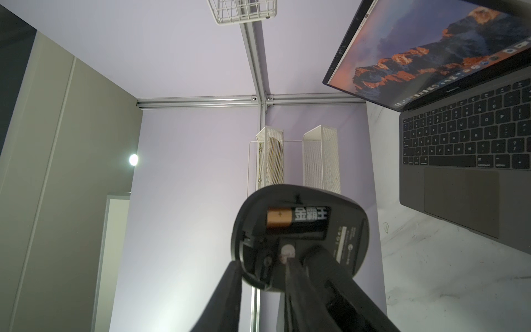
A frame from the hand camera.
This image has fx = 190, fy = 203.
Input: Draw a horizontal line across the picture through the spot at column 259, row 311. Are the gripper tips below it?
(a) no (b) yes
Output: a
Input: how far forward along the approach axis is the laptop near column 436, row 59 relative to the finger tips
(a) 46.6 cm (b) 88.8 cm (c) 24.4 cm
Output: c
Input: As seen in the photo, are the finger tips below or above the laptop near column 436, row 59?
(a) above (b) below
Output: b
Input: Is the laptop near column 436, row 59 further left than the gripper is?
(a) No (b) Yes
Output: a
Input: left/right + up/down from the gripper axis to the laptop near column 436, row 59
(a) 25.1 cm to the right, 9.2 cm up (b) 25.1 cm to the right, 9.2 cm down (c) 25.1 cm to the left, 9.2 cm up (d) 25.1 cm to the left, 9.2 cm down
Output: a
